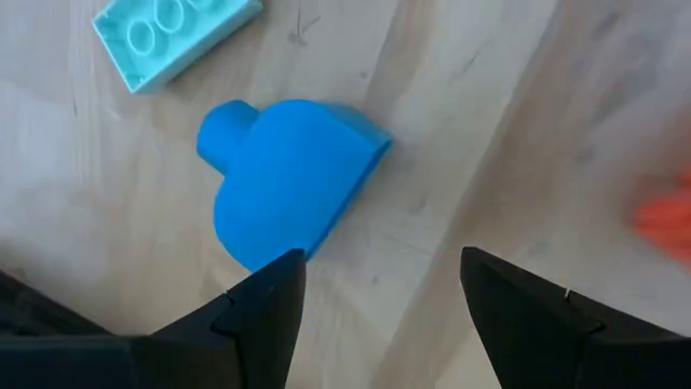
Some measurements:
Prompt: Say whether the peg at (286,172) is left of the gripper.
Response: yep

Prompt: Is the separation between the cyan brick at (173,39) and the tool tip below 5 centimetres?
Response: nope

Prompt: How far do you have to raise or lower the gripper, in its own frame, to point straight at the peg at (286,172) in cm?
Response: In the end effector frame, the vertical misalignment between the approach axis and the peg at (286,172) is 2.2 centimetres up.

